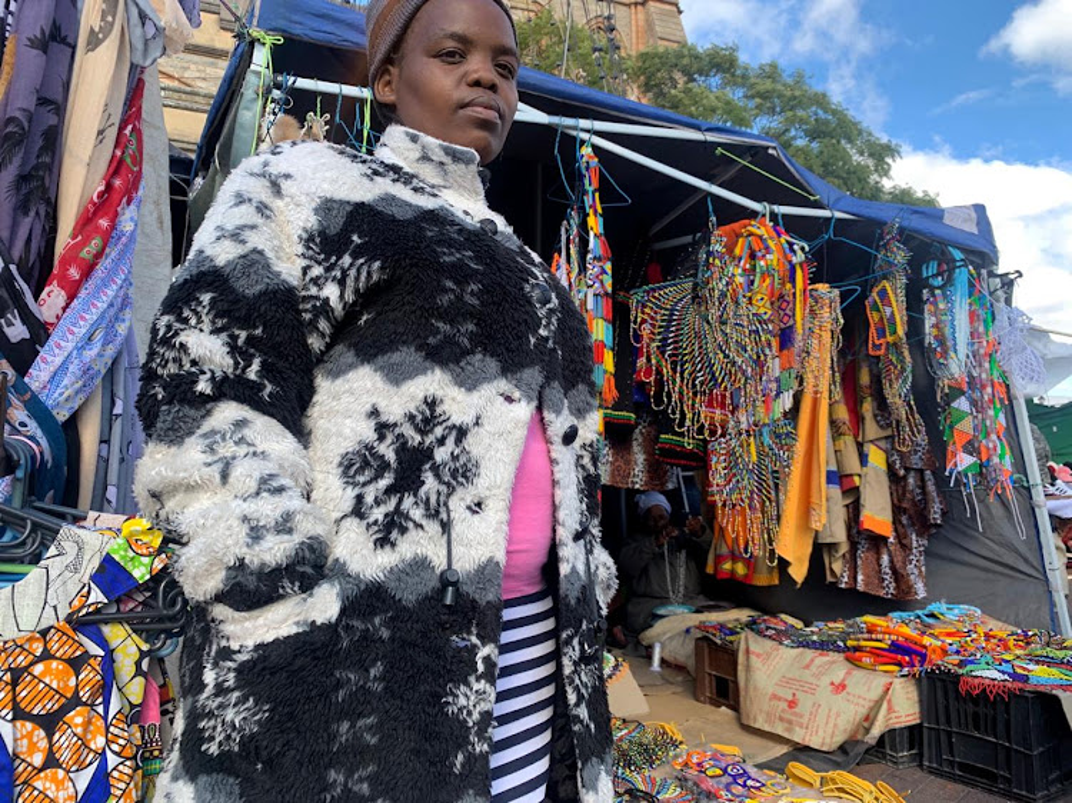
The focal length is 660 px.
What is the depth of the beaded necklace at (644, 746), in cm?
325.4
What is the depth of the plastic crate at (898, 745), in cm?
343.9
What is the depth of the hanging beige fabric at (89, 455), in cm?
184.0
